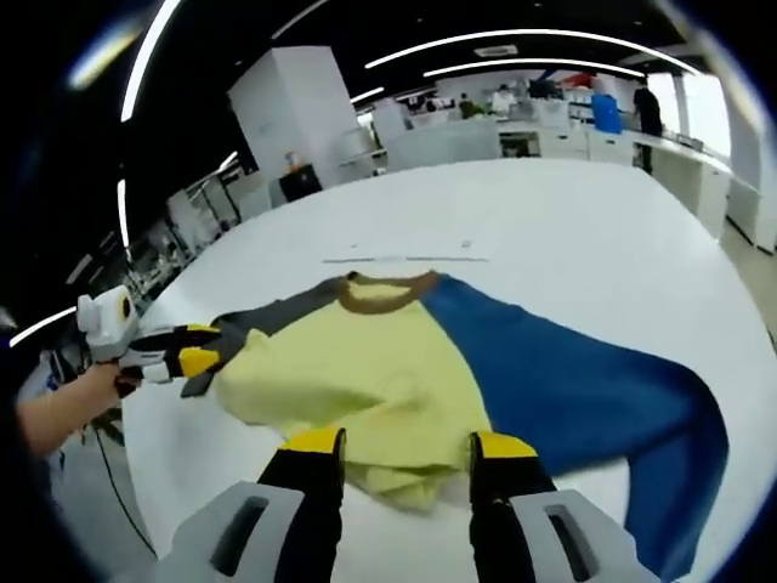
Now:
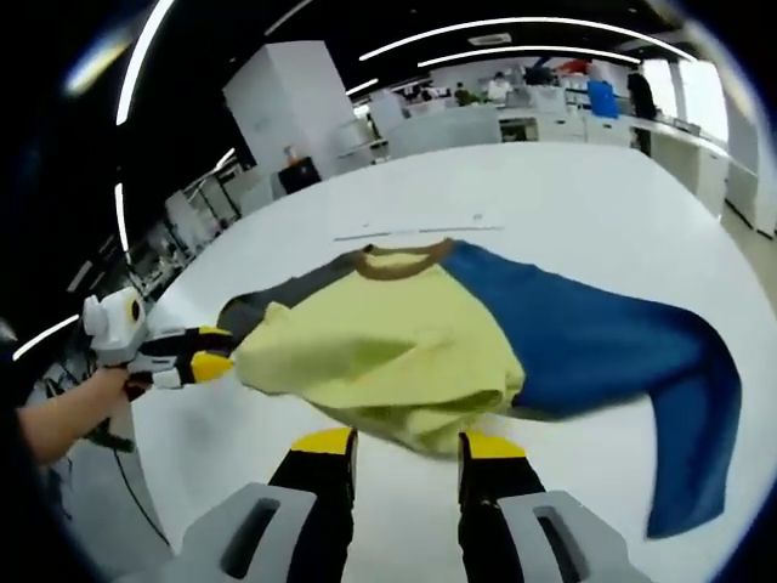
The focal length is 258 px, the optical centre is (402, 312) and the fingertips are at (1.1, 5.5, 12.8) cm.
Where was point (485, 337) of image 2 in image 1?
[457, 390]
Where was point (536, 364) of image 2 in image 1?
[509, 424]
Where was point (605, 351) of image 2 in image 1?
[586, 410]
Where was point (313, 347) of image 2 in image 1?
[289, 383]
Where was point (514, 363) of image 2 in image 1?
[485, 424]
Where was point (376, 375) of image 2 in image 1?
[345, 424]
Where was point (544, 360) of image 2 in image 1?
[519, 419]
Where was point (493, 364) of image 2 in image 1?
[463, 425]
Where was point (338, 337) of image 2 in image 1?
[314, 374]
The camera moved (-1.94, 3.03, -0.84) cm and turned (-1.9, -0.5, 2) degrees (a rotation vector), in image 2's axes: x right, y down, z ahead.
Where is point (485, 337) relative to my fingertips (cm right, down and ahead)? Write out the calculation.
Same point in image 1: (457, 390)
Lens distortion: small
Without the rotation = (457, 390) rotated by (1.9, 0.5, -2) degrees = (461, 379)
Shift in y = 379 - 337 = 42 px
Pixels from centre = 379 - 312 = 67 px
Depth = (focal length * move down - pixels from centre * move ahead) / shift = (258 * 3.03 - 67 * (-0.84)) / 42 = (781.74 - (-56.28)) / 42 = 838.02 / 42 = 20.0 cm
Right of the camera ~ 6.7 cm
Down from the camera ~ 2.0 cm
From the fingertips = (right, down, depth) - fingertips = (6.7, 2.0, 20.0) - (1.1, 5.5, 12.8) = (5.6, -3.5, 7.2) cm
Between the fingers? no
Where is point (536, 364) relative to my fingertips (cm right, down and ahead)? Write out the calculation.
Same point in image 1: (509, 424)
Lens distortion: too large to triangulate
Depth by eye ~ 16.1 cm
Right of the camera ~ 9.4 cm
Down from the camera ~ 3.7 cm
From the fingertips = (right, down, depth) - fingertips = (9.4, 3.7, 16.1) - (1.1, 5.5, 12.8) = (8.3, -1.8, 3.3) cm
Between the fingers? no
